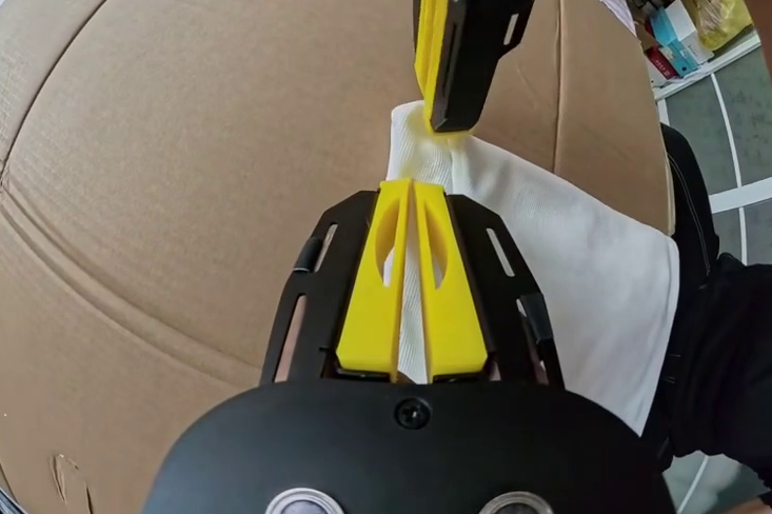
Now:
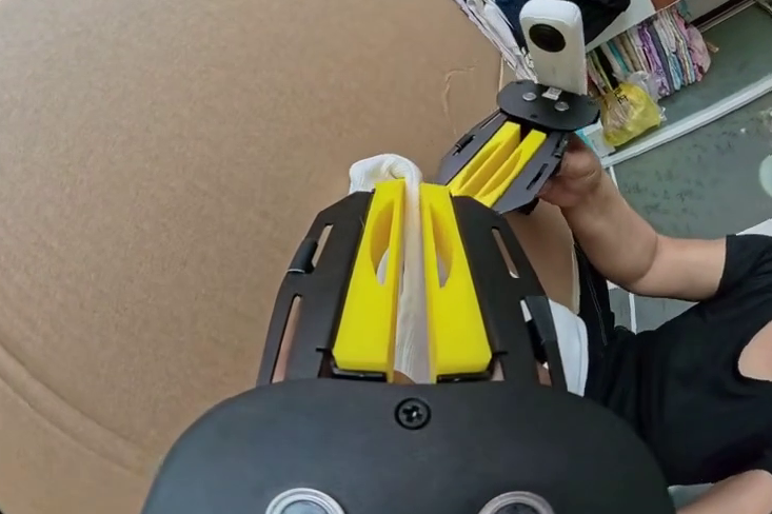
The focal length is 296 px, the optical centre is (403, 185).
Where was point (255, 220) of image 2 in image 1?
[319, 159]
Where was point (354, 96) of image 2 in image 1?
[397, 34]
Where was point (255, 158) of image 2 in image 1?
[312, 108]
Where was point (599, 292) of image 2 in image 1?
[700, 209]
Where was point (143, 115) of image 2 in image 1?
[213, 97]
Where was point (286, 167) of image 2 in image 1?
[341, 110]
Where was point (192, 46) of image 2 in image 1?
[240, 32]
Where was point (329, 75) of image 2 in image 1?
[368, 21]
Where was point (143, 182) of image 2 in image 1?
[223, 147]
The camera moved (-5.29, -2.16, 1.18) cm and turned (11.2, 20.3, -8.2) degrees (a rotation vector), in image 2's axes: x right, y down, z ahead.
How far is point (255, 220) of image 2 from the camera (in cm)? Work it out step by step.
Same point in image 1: (319, 159)
Lens distortion: too large to triangulate
Depth ≈ 22.9 cm
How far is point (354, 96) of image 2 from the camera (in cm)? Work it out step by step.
Same point in image 1: (397, 34)
Lens distortion: too large to triangulate
Depth ≈ 34.8 cm
